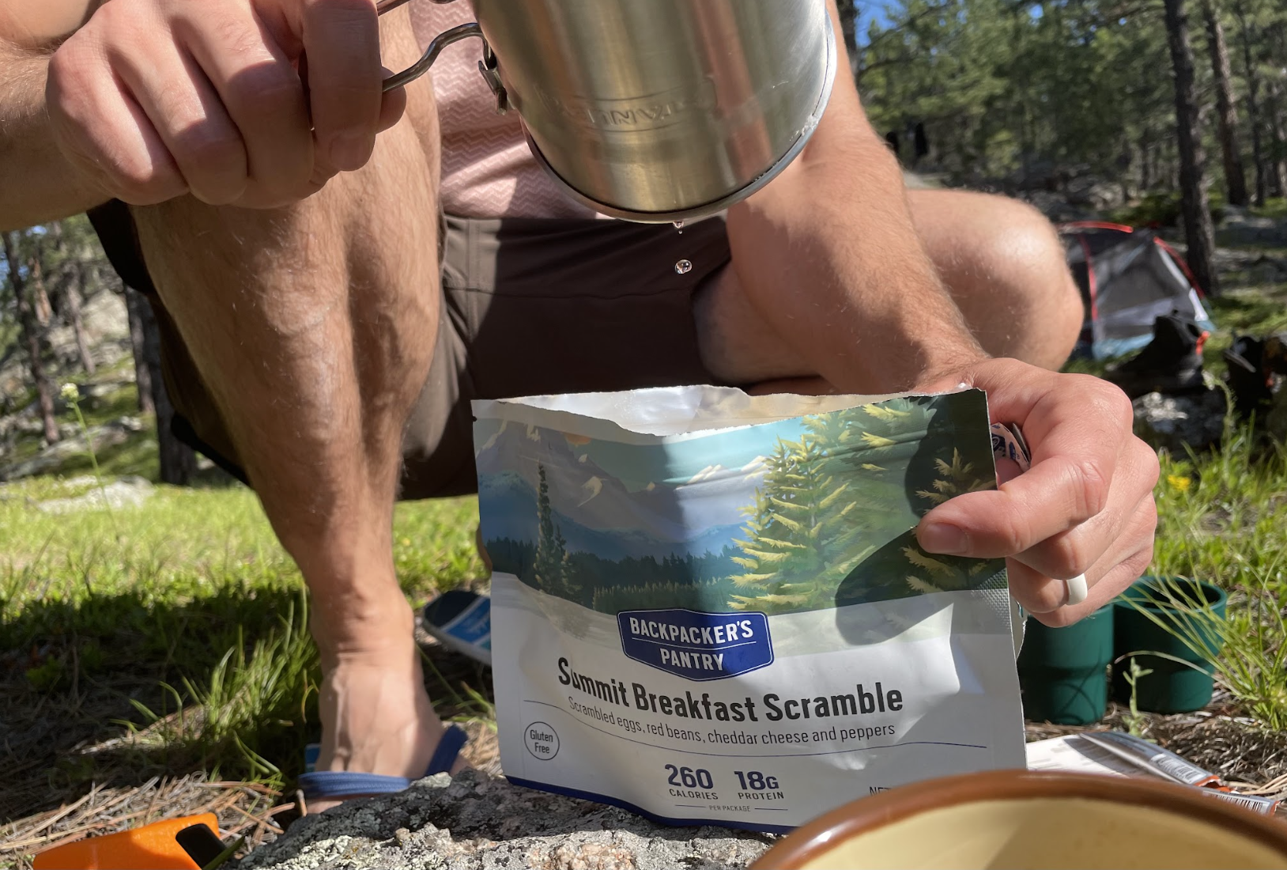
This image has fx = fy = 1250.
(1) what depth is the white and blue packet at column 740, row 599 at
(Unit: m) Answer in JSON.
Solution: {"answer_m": 0.513}
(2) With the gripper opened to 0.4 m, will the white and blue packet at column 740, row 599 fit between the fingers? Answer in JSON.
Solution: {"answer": true}
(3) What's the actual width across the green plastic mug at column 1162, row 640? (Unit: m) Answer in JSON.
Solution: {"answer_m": 0.085}
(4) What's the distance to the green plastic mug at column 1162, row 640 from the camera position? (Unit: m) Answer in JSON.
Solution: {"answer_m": 0.777}
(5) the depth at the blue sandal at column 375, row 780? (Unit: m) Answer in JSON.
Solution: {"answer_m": 0.688}
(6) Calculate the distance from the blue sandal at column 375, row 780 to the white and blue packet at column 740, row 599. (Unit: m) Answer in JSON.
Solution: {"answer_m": 0.285}
